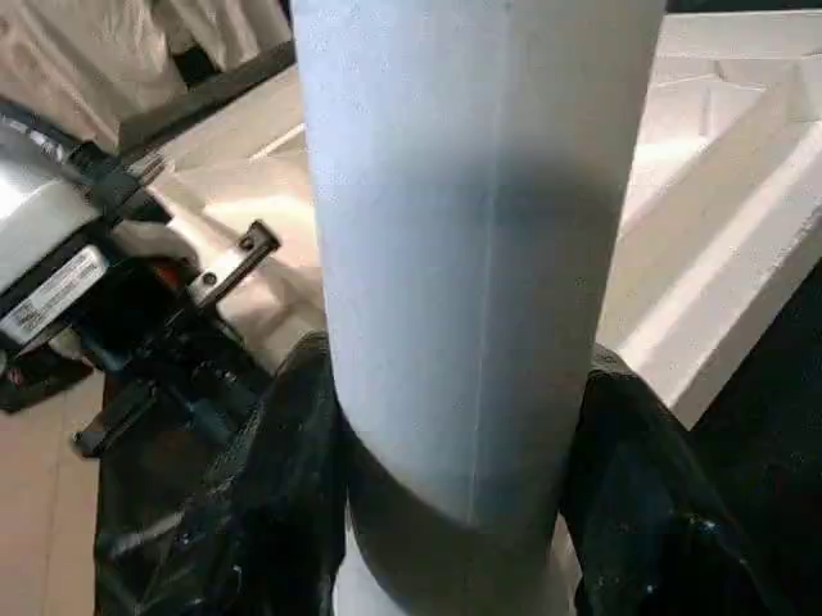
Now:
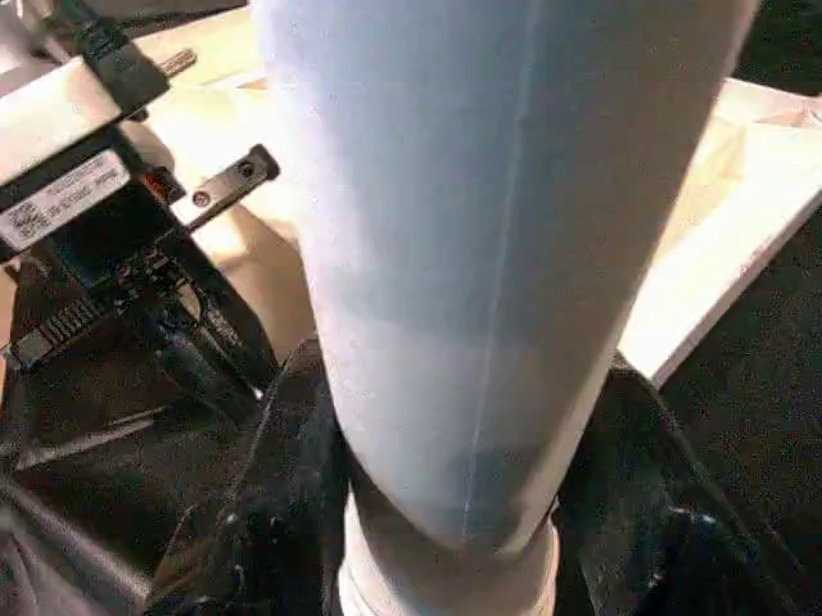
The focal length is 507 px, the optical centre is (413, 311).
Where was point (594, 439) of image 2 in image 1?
on the gripper
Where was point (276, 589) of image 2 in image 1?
on the gripper
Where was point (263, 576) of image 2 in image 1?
on the gripper
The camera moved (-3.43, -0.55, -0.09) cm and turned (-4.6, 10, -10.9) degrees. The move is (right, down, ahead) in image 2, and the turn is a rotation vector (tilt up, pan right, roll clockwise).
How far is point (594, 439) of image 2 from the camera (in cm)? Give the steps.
Match in image 1: it moves with the camera, so can't triangulate
Depth by eye ≈ 7.9 cm
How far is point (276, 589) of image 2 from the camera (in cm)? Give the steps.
Match in image 1: it moves with the camera, so can't triangulate
Depth by eye ≈ 6.2 cm
